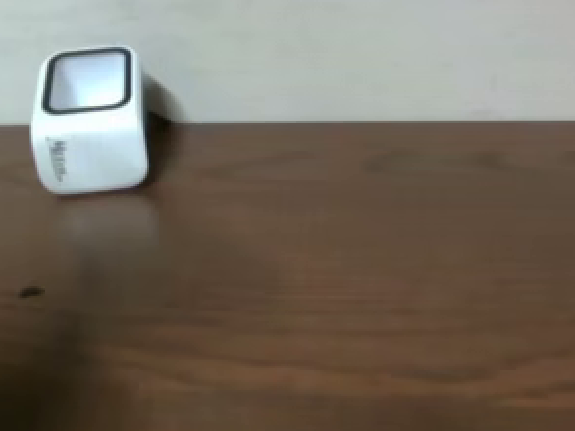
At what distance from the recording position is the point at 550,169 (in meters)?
0.51

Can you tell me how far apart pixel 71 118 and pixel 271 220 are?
17.5cm

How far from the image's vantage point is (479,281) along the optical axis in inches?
15.54

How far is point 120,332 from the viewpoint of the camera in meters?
0.37

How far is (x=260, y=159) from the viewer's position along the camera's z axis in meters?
0.55

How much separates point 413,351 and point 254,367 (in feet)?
0.28

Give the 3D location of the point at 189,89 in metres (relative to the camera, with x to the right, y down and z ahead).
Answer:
(-0.095, -0.121, 0.610)

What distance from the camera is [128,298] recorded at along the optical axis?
0.39 m

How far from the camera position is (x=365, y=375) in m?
0.33

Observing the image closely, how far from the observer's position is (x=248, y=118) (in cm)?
61.9

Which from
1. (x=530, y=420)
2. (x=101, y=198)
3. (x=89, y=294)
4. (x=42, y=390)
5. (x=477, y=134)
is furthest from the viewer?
(x=477, y=134)

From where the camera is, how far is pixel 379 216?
0.47 m

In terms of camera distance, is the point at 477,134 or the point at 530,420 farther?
the point at 477,134

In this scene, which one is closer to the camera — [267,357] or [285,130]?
[267,357]

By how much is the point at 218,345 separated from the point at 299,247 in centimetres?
10.6

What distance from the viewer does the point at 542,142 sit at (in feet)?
1.82

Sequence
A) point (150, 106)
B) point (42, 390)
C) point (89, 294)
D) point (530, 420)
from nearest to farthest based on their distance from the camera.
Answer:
1. point (530, 420)
2. point (42, 390)
3. point (89, 294)
4. point (150, 106)

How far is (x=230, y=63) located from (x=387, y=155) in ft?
0.56

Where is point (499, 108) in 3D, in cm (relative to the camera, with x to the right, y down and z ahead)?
(19.2, -9.7, 58.9)

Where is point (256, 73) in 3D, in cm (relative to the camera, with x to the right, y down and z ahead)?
(-3.0, -13.3, 59.5)

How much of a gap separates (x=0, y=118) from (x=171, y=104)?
18.5cm

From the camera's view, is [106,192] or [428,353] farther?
[106,192]

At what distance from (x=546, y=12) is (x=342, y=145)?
0.20 metres
